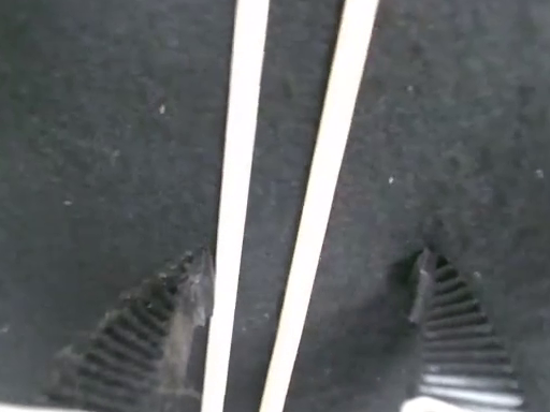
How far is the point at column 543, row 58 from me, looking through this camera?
105 millimetres.
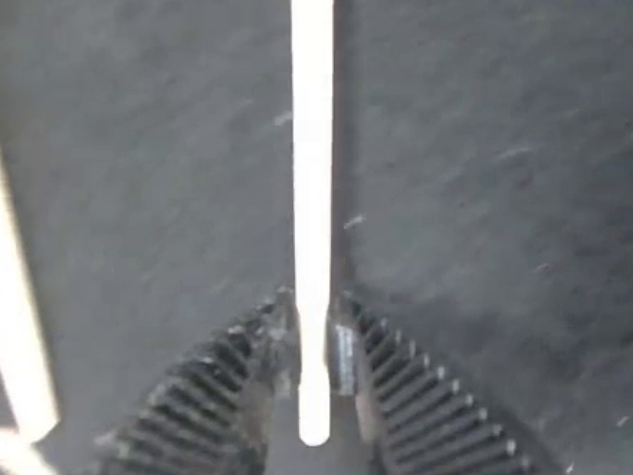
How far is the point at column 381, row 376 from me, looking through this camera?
108 millimetres.
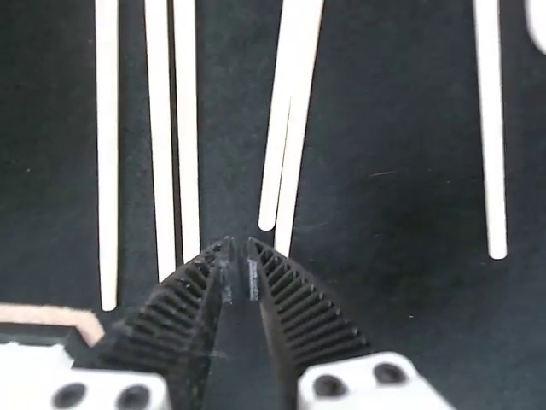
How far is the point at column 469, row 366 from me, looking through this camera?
178 millimetres.
